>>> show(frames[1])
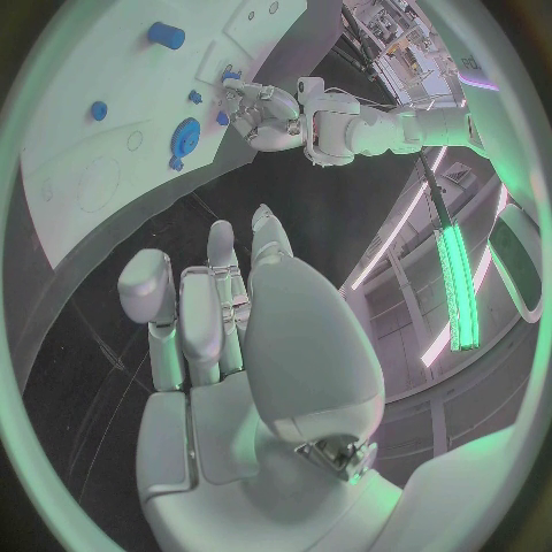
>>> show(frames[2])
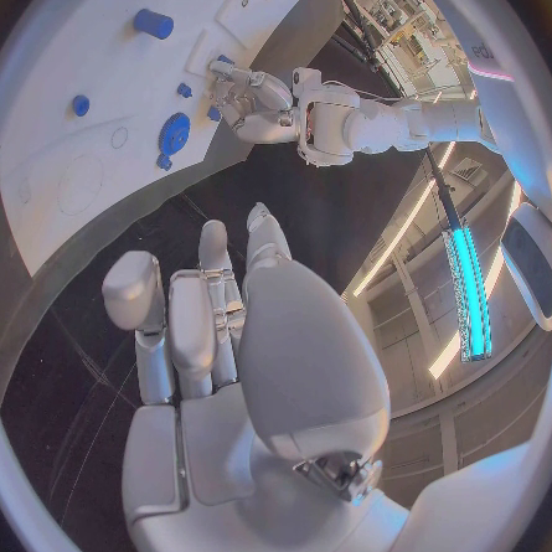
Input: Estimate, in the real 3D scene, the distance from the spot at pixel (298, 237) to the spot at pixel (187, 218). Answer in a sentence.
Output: As the crow flies, the spot at pixel (298, 237) to the spot at pixel (187, 218) is 74.4 cm.
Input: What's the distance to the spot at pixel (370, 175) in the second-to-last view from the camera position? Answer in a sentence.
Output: The camera's distance to the spot at pixel (370, 175) in the second-to-last view comes out to 100.7 cm.
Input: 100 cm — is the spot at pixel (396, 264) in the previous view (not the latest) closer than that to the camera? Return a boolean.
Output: false
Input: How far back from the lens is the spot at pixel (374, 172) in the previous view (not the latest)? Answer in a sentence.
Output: Looking through the camera, the spot at pixel (374, 172) in the previous view (not the latest) is about 99.8 cm away.
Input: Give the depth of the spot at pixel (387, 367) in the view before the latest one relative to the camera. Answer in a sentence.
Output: The distance between the lens and the spot at pixel (387, 367) in the view before the latest one is 193.0 cm.
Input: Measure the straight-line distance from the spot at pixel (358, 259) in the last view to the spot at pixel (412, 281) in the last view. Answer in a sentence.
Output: From the spot at pixel (358, 259) in the last view to the spot at pixel (412, 281) in the last view it is 193.9 cm.
